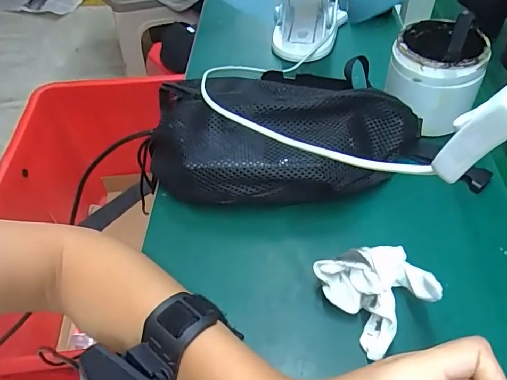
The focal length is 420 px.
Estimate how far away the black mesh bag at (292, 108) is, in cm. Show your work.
Endpoints: (150, 156), (418, 120)
Real span ~ 26.2 cm
Span in pixels = sqrt((418 - 150)**2 + (156 - 120)**2) = 270 px
Depth = focal length * real span / span in pixels = 420 * 26.2 / 270 = 40.8 cm
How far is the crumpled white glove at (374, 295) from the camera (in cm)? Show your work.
Endpoints: (315, 261), (382, 358)
Real span ~ 9.0 cm
Span in pixels = sqrt((382 - 315)**2 + (358 - 261)**2) = 118 px
Depth = focal length * real span / span in pixels = 420 * 9.0 / 118 = 32.0 cm
